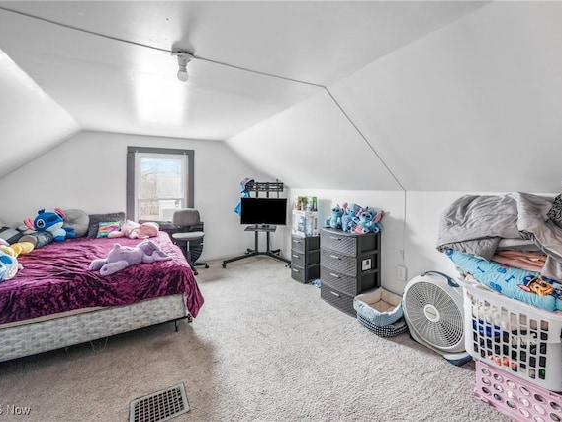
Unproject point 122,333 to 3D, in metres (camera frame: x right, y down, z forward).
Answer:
(-1.43, 1.10, 2.55)

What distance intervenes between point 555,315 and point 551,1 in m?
1.40

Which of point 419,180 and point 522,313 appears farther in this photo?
point 419,180

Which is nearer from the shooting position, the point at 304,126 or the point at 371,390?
the point at 371,390

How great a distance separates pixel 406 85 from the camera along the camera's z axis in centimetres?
179

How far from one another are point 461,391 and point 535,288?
87cm

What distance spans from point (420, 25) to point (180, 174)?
4.20m

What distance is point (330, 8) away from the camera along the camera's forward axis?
49.9 inches

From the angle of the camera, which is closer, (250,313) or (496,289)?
(496,289)

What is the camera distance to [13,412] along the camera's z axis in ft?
5.51

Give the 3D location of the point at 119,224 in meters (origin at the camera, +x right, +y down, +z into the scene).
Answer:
(-2.31, 0.19, 4.05)

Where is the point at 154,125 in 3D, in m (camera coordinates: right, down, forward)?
(-1.68, -1.15, 3.77)

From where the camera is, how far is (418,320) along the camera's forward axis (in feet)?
7.43

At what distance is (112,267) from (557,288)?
2943 mm

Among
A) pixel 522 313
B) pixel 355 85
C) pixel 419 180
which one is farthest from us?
pixel 419 180

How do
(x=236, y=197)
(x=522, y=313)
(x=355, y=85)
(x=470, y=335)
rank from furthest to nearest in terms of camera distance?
(x=236, y=197), (x=355, y=85), (x=470, y=335), (x=522, y=313)

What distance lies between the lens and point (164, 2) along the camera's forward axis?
1.28 metres

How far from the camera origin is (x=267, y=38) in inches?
60.9

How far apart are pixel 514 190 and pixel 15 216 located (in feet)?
18.2

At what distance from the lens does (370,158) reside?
2.76 metres

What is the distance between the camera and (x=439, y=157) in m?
2.18

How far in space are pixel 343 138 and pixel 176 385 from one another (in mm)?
2458

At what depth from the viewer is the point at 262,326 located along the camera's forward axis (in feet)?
8.68
